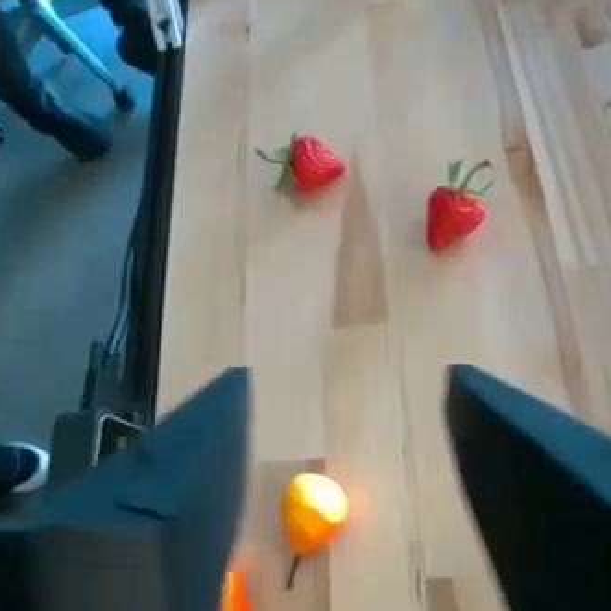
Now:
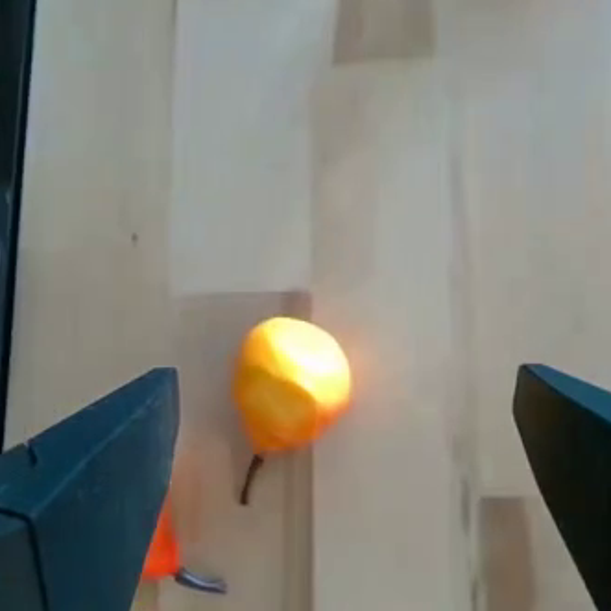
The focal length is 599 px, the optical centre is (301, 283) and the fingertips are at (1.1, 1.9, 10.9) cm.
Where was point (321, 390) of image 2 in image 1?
[331, 515]
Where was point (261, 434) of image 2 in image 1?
[298, 543]
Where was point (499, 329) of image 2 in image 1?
[430, 474]
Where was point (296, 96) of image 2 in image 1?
[313, 347]
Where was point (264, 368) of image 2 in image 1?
[299, 503]
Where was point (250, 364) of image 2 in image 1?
[291, 502]
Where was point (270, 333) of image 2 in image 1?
[301, 483]
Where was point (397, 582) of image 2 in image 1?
out of view
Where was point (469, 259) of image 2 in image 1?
[412, 435]
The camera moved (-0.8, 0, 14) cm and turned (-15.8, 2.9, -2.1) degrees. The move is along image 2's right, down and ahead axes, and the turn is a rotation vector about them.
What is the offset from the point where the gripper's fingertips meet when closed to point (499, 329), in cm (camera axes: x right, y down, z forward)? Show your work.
Same point in image 1: (430, 474)
Lens distortion: small
Corrected for the turn = (430, 474) rotated by (15.8, -2.9, 2.1) degrees = (389, 306)
Parallax in x = 389 - 499 = -110 px
Pixels from centre = 389 - 301 = 88 px
Depth = (focal length * move right - pixels from centre * move ahead) / parallax = (599 * (-0.8) - 88 * 14) / (-110) = (-479.2 - 1232) / (-110) = -1711.2 / (-110) = 15.6 cm
Right of the camera = (x - centre x) * depth / focal length = (499 - 301) * 15.6 / 599 = 5.2 cm
Down from the camera = (y - centre y) * depth / focal length = (329 - 283) * 15.6 / 599 = 1.2 cm
From the fingertips = (right, down, depth) - fingertips = (5.2, 1.2, 15.6) - (1.1, 1.9, 10.9) = (4.1, -0.7, 4.7) cm
Between the fingers? no
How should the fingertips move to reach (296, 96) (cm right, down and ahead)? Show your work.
Same point in image 1: (313, 347)
Lens distortion: small
Corrected for the turn = (313, 347) rotated by (15.8, -2.9, 2.1) degrees = (283, 180)
Parallax in y = 180 - 96 = 84 px
Pixels from centre = 180 - 283 = -103 px
Depth = (focal length * move down - pixels from centre * move ahead) / parallax = (599 * 0 - (-103) * 14) / 84 = (0 - (-1442)) / 84 = 1442 / 84 = 17.2 cm
Right of the camera = (x - centre x) * depth / focal length = (296 - 301) * 17.2 / 599 = -0.1 cm
Down from the camera = (y - centre y) * depth / focal length = (96 - 283) * 17.2 / 599 = -5.4 cm
From the fingertips = (right, down, depth) - fingertips = (-0.1, -5.4, 17.2) - (1.1, 1.9, 10.9) = (-1.2, -7.3, 6.3) cm
Between the fingers? no
